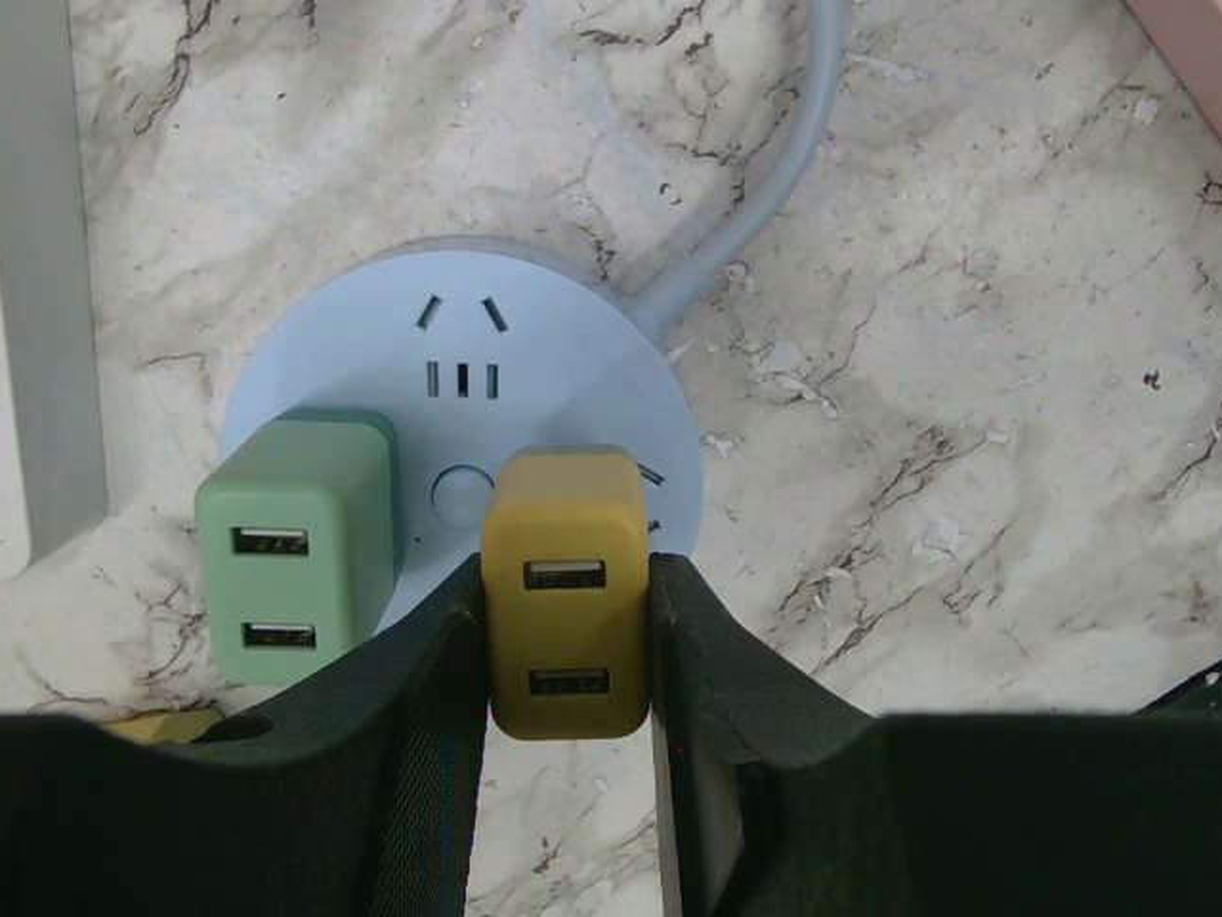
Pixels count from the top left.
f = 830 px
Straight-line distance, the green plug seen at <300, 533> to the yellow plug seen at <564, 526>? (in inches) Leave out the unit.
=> 1.9
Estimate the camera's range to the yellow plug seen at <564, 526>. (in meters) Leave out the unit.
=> 0.124
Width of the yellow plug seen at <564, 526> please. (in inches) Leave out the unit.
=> 1.0
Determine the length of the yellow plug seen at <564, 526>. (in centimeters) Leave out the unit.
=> 4.7
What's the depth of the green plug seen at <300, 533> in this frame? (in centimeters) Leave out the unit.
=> 14.1
